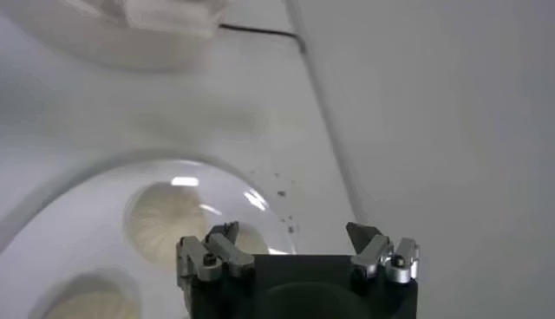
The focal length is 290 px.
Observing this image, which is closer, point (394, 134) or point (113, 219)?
point (113, 219)

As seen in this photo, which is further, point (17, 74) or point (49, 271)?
point (17, 74)

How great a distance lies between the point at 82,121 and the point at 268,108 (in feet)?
0.864

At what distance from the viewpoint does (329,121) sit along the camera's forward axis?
56.2 cm

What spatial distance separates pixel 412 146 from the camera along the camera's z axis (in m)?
0.457

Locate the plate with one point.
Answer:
(95, 187)

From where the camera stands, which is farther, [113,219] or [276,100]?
[276,100]

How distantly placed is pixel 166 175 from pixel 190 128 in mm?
84

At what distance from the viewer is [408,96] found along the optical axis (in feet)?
1.488

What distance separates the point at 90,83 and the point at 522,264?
582 millimetres

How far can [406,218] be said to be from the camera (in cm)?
47.7

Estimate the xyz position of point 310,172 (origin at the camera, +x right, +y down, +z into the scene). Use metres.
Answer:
(0.050, 0.016, 0.489)

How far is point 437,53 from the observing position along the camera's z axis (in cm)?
41.4

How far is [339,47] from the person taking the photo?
537mm

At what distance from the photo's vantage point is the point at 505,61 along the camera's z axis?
0.358 metres

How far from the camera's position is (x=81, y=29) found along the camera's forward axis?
0.346 m

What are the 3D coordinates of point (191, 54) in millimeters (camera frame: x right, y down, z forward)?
(-134, -162, 428)

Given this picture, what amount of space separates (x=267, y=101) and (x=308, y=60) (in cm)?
16.8
